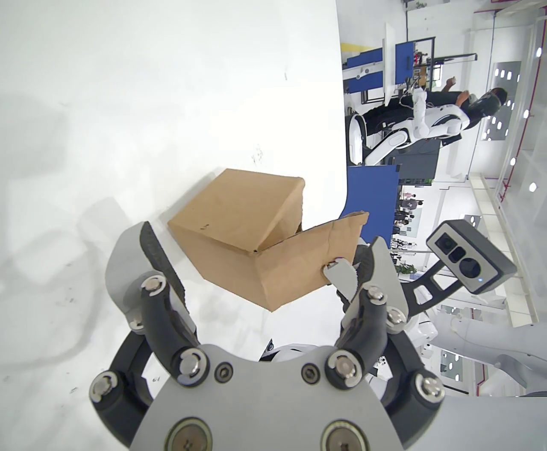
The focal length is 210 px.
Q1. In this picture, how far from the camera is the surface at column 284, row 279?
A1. 15.8 centimeters

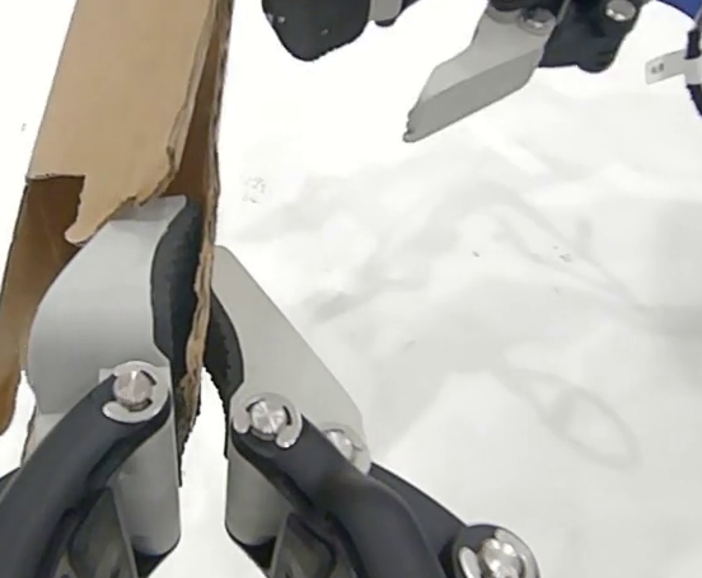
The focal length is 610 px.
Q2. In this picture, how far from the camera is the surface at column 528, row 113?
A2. 48.7 centimeters

